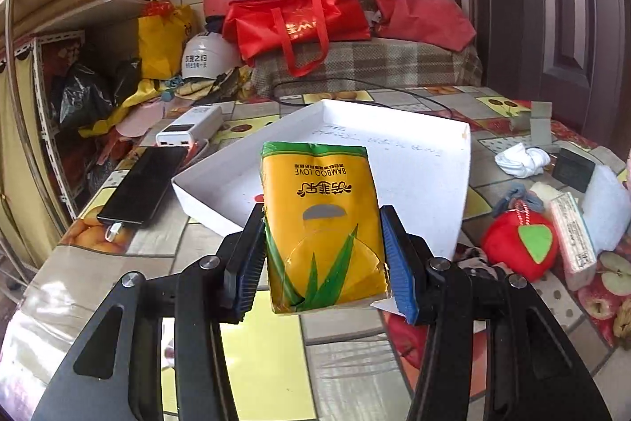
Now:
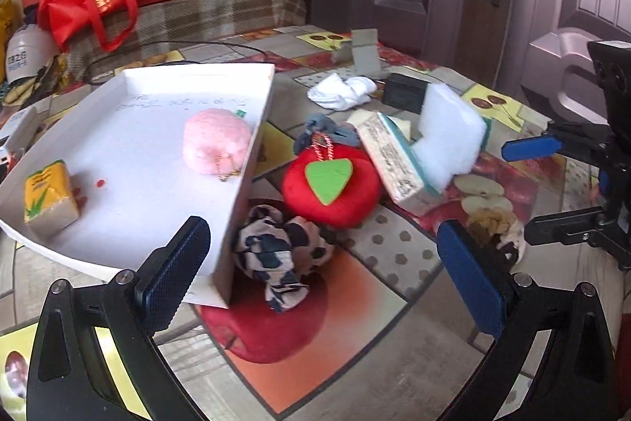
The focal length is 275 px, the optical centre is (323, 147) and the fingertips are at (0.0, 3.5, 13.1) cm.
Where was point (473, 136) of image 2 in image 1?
[623, 219]
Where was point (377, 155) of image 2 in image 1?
[564, 230]
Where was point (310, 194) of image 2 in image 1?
[523, 251]
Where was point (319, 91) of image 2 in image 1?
[506, 157]
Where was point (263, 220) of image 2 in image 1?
[478, 258]
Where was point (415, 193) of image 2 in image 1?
[588, 266]
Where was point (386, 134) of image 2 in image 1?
[573, 212]
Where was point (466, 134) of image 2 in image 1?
[619, 217]
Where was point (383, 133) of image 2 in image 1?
[571, 211]
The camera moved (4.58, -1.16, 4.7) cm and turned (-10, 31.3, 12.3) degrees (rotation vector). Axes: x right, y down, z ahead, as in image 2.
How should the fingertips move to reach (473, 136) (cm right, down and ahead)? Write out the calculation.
Same point in image 1: (623, 219)
Lens distortion: too large to triangulate
Depth ~ 19.3 cm
Right of the camera ~ 11.8 cm
Down from the camera ~ -0.8 cm
From the fingertips = (right, down, depth) - fingertips = (11.8, -0.8, 19.3) - (0.0, 3.5, 13.1) = (11.8, -4.3, 6.2) cm
If I closed now, would that point be between the fingertips? no
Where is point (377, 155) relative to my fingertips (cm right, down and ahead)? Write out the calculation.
Same point in image 1: (564, 230)
Lens distortion: too large to triangulate
Depth ~ 18.9 cm
Right of the camera = (x - centre x) * depth / focal length = (377 - 323) * 18.9 / 275 = 3.7 cm
Down from the camera = (y - centre y) * depth / focal length = (155 - 147) * 18.9 / 275 = 0.5 cm
From the fingertips = (right, down, depth) - fingertips = (3.7, 0.5, 18.9) - (0.0, 3.5, 13.1) = (3.7, -3.0, 5.8) cm
If I closed now, would that point be between the fingertips? no
